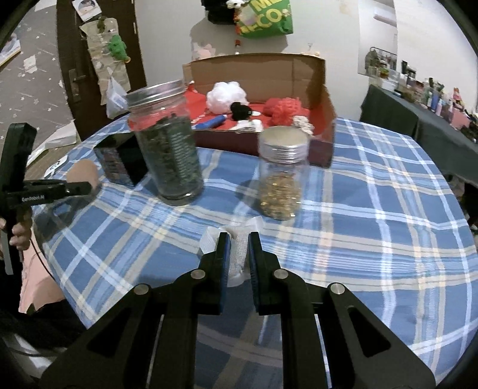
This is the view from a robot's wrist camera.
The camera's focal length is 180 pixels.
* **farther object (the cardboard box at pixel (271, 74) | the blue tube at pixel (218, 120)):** The cardboard box
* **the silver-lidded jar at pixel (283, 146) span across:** 4.1 cm
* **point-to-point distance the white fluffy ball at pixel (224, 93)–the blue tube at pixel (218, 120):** 8.9 cm
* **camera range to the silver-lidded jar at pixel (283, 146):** 12.6 cm
